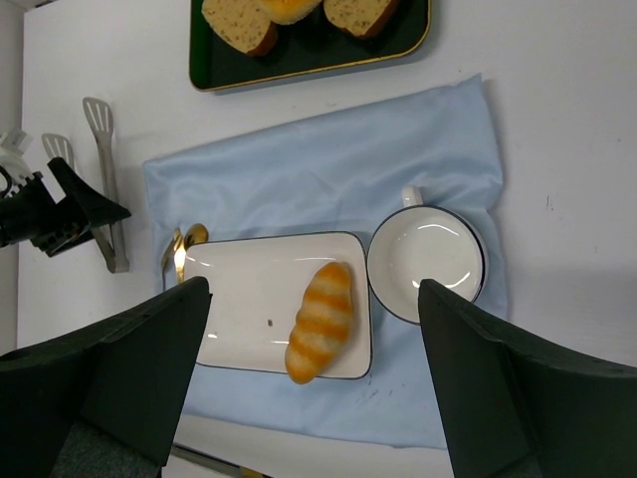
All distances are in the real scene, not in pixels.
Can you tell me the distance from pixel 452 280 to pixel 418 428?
0.518 feet

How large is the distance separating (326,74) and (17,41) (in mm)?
664

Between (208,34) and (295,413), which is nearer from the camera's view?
(295,413)

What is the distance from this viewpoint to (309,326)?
0.39 meters

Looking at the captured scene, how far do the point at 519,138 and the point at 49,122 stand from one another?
0.75 m

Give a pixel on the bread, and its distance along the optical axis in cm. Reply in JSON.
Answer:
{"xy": [319, 321], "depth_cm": 39.1}

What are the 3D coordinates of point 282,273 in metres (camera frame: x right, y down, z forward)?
(-0.052, 0.043, 0.452)

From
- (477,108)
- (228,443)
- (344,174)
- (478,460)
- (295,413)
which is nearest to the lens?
(478,460)

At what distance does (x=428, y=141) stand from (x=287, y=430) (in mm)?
363

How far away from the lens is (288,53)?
1.518 feet

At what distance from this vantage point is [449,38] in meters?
0.39

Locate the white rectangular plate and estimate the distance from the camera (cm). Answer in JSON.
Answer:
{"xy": [239, 299], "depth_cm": 48.2}

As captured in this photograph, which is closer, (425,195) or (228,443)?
(425,195)

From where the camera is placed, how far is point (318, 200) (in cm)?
44.3

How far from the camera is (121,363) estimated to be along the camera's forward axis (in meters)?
0.09

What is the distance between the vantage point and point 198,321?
0.451 ft

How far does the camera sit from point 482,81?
1.160 feet

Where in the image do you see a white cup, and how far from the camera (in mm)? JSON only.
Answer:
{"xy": [426, 261], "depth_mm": 381}

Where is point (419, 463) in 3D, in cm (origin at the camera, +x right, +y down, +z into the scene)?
(9.4, 23.3, 39.6)

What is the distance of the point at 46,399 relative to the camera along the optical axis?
0.06 m
